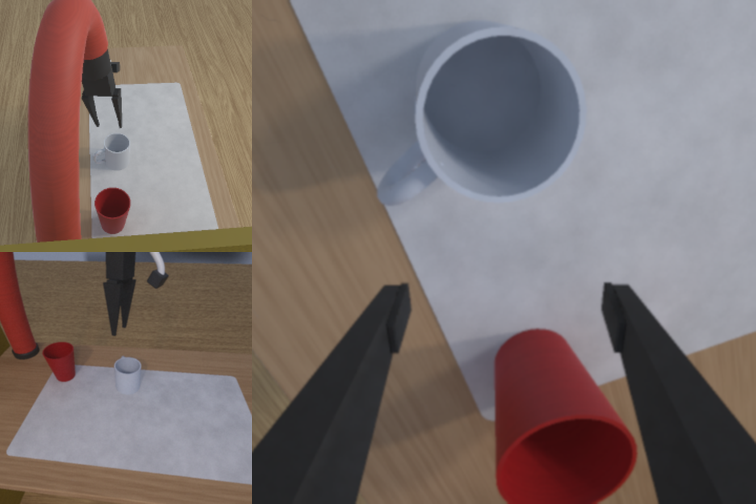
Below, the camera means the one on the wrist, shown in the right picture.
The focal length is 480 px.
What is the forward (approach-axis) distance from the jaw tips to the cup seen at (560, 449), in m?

0.119

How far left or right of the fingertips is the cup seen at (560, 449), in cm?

right by 3.9

